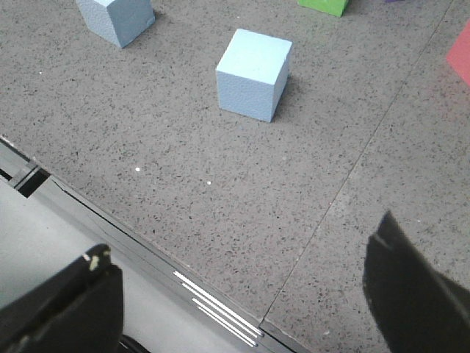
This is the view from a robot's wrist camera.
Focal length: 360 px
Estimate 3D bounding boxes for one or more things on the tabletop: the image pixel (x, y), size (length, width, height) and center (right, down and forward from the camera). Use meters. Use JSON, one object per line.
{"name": "light blue cube", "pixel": [252, 73], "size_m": [0.062, 0.061, 0.061], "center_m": [0.021, -0.100, 0.373]}

